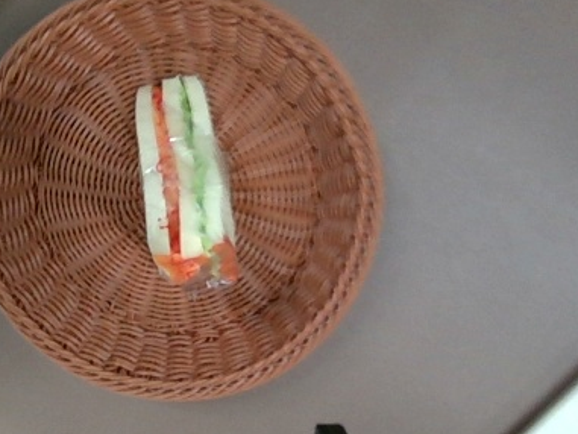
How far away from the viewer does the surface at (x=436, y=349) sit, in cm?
48.4 cm.
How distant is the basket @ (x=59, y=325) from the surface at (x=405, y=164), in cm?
29.0 cm.
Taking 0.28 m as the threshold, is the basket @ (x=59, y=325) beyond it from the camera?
Yep.
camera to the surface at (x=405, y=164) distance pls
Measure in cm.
46.1 cm.
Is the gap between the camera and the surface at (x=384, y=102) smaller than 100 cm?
Yep.
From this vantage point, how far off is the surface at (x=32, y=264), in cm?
43.0 cm.
